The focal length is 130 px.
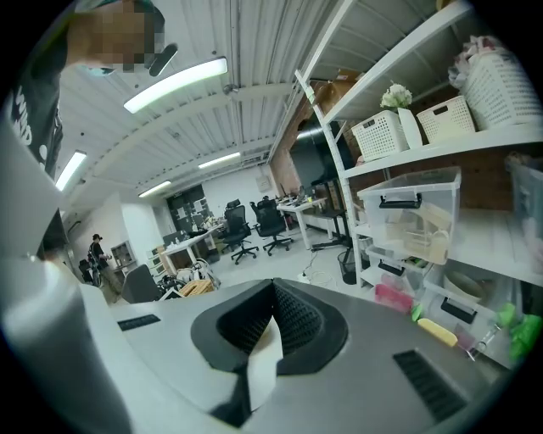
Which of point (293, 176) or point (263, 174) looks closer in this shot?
point (293, 176)

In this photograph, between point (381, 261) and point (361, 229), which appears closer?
point (381, 261)

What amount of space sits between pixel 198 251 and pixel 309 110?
3.664 metres

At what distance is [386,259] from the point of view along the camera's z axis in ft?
1.936

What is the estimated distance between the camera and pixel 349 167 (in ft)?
2.950

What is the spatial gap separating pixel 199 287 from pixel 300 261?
61.08 inches

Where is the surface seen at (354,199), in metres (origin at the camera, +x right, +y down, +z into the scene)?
(1.078, -0.232, 1.542)

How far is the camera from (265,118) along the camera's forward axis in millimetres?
2550

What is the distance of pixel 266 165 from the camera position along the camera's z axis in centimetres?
452.2

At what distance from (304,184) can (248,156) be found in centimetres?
299.4

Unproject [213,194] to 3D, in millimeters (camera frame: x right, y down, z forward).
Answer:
(-2117, -793, 4264)

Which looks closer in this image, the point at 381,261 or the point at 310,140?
the point at 381,261

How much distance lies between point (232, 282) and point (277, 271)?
708mm

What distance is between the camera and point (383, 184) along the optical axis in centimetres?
57.4

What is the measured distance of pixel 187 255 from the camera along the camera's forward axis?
2.438m

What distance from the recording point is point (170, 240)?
200.3cm

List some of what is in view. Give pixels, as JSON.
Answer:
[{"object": "white shelves", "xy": [441, 147]}]

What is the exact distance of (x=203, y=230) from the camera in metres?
2.760
